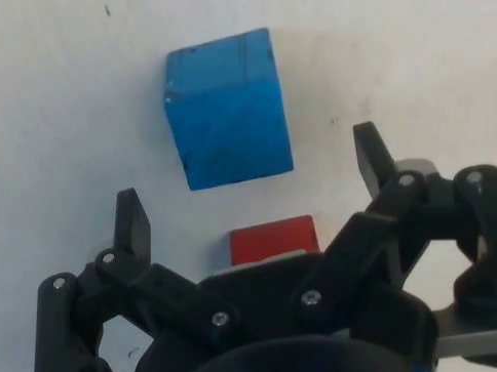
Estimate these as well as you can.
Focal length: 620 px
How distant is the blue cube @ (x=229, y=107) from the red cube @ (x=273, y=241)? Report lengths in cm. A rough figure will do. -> The distance is about 12cm.
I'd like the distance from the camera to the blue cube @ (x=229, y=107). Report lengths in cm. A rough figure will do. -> I'd estimate 26cm.
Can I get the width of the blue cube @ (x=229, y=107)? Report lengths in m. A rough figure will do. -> Close to 0.05m.
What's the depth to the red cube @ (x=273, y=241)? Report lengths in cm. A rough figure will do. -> It's 36cm away.
